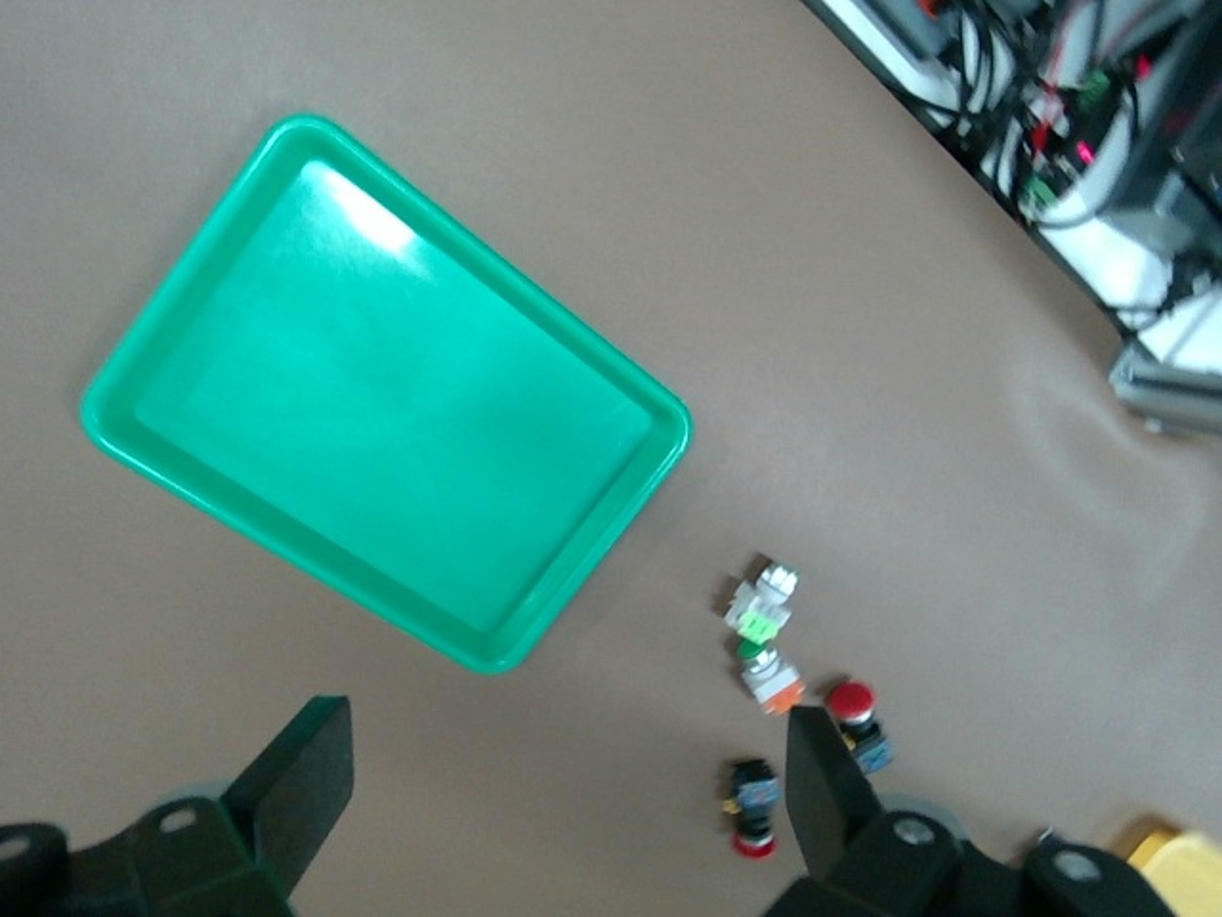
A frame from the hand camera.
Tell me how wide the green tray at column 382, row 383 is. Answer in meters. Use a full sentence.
The true width of the green tray at column 382, row 383 is 0.337 meters.
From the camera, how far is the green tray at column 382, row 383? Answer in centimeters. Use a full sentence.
The distance from the camera to the green tray at column 382, row 383 is 51.0 centimeters.
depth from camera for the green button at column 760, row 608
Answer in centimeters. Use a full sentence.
The estimated depth of the green button at column 760, row 608 from the camera is 59.2 centimeters.
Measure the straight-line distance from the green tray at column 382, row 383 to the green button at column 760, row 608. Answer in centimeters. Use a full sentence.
In the real scene, the green tray at column 382, row 383 and the green button at column 760, row 608 are separated by 33.6 centimeters, point to point.
